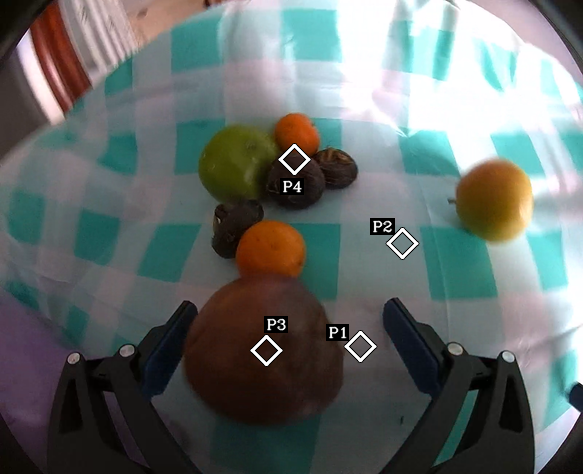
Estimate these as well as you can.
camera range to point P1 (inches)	4.2
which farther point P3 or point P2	point P2
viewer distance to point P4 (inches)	5.9
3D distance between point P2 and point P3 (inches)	4.4
